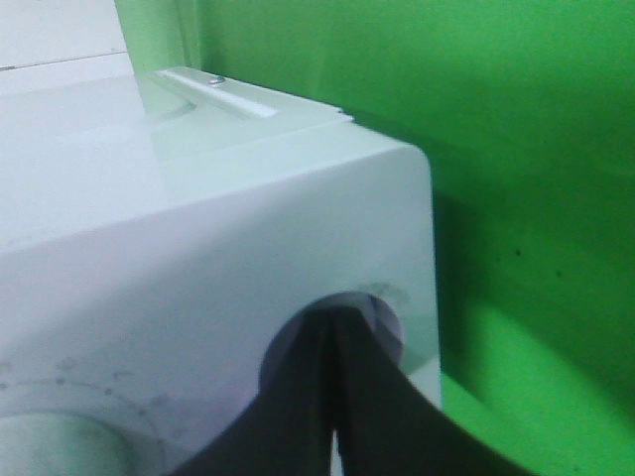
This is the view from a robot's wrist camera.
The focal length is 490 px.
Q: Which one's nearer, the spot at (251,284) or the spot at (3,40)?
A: the spot at (251,284)
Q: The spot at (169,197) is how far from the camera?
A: 9.0 cm
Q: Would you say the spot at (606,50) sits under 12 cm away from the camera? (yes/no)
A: yes
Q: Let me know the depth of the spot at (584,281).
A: 9.8 cm
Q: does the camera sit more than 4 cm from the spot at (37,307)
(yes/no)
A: yes
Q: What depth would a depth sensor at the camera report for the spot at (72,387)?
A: 8.6 cm
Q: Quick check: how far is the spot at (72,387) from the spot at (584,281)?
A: 9.6 cm
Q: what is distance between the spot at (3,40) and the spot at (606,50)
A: 73.8 cm
